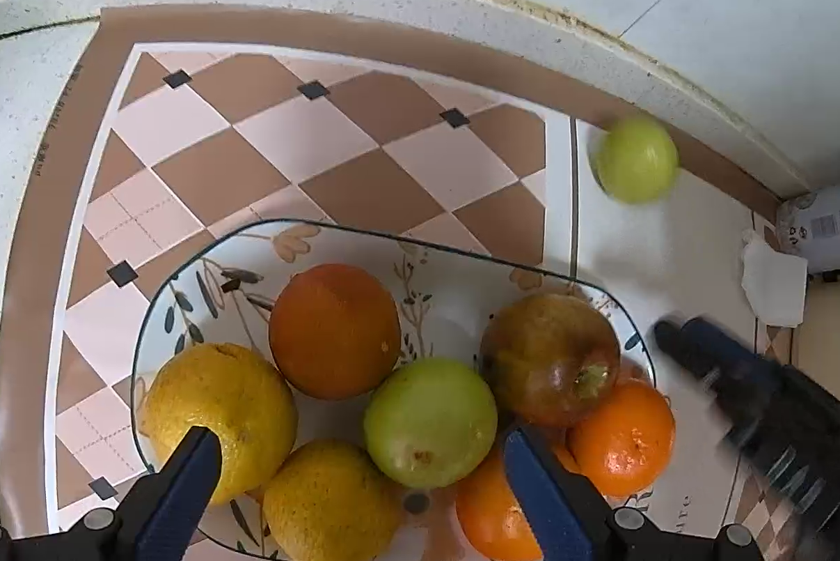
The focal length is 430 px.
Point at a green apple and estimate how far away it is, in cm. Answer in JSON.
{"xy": [431, 422], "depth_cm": 14.7}
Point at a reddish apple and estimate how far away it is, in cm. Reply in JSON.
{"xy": [550, 356], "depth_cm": 15.9}
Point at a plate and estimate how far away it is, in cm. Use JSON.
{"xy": [191, 286], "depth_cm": 18.1}
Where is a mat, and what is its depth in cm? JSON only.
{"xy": [287, 134], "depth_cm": 21.4}
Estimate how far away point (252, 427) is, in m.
0.141
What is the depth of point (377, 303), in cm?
15.9
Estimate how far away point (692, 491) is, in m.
0.235
